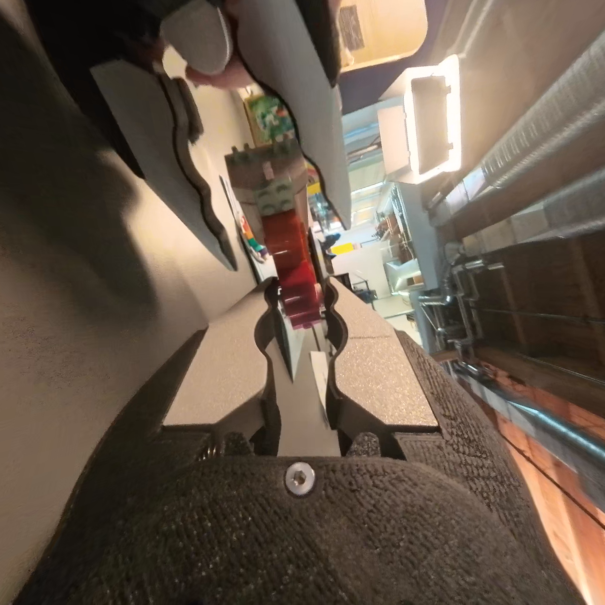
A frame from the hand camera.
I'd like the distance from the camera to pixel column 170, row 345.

13.0 centimeters

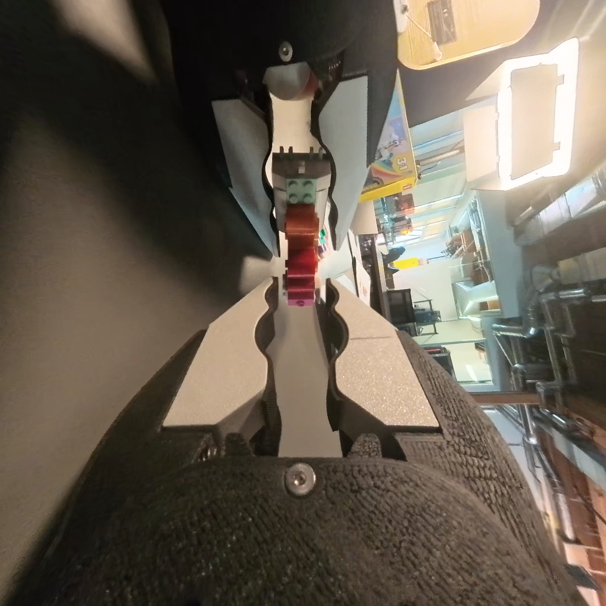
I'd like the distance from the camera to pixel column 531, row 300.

402.9 centimeters

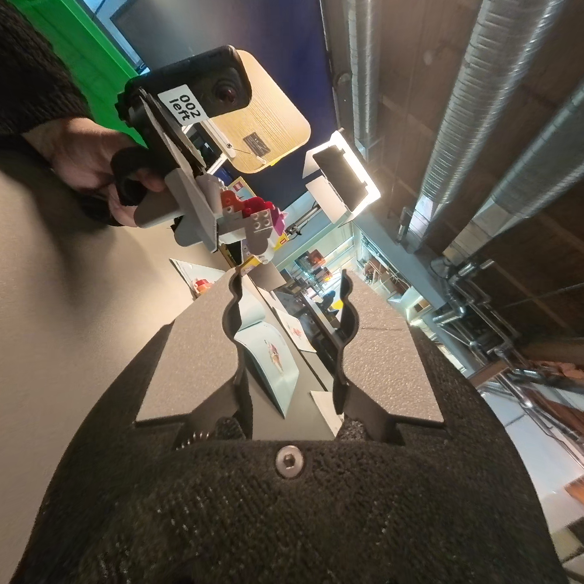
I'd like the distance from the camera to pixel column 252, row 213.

19.2 centimeters

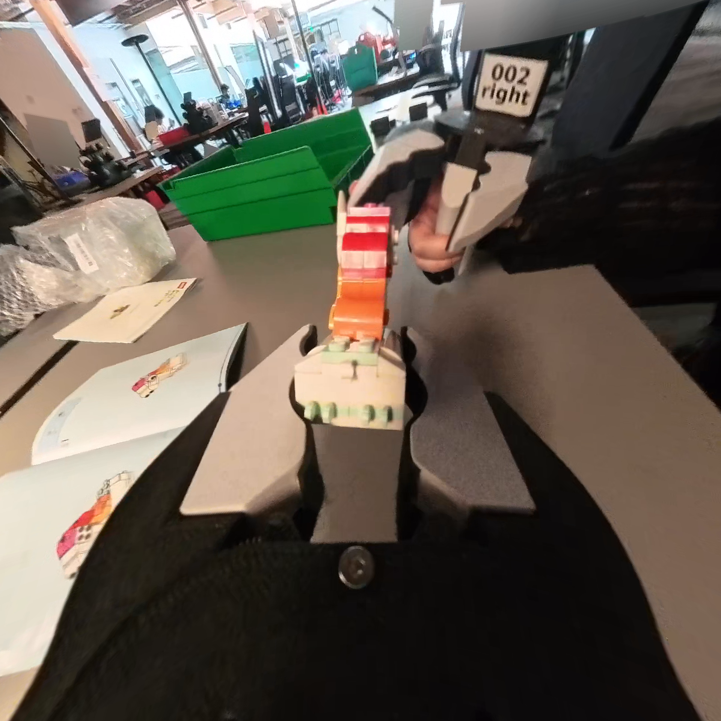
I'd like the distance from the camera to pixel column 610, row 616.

4.8 centimeters

